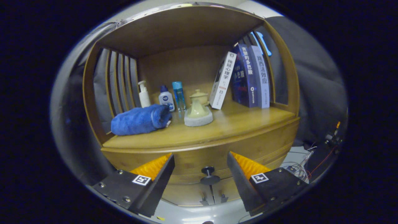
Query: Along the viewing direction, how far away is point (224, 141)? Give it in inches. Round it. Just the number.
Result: 7
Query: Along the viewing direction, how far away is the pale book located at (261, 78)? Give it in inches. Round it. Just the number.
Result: 10
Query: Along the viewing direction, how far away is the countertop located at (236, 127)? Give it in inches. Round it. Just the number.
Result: 8
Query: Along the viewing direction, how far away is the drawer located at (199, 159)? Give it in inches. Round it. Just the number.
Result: 7
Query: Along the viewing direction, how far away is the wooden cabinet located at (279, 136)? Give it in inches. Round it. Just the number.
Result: 7
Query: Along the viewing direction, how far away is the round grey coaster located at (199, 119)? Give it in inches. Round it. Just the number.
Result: 9
